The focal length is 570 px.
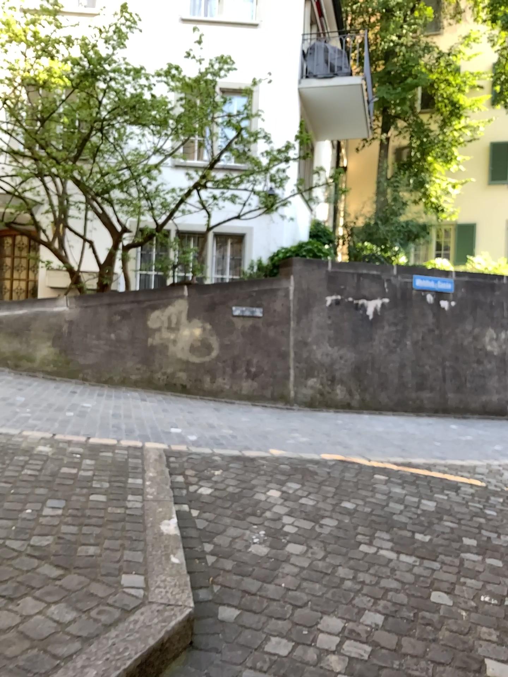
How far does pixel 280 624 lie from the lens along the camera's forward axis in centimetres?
211

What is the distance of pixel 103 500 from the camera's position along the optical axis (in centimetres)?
282

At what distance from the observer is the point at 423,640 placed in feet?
6.70

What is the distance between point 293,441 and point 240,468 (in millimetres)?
1135

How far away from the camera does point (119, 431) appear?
4.49 m

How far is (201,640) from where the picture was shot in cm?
202

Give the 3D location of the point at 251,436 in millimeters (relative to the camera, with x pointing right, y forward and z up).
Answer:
(-32, 4879, -857)

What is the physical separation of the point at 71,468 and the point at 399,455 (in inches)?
109

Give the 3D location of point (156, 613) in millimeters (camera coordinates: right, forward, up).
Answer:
(-334, 1922, -936)

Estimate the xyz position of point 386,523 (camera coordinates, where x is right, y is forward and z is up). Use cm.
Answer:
(71, 307, -101)

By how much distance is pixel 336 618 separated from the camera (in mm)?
2146

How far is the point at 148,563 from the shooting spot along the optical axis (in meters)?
2.25

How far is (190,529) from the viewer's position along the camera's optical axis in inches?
112

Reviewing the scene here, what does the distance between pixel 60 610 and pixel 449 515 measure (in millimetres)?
2218

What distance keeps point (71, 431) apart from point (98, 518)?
71.9 inches

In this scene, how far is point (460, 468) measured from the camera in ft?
14.9
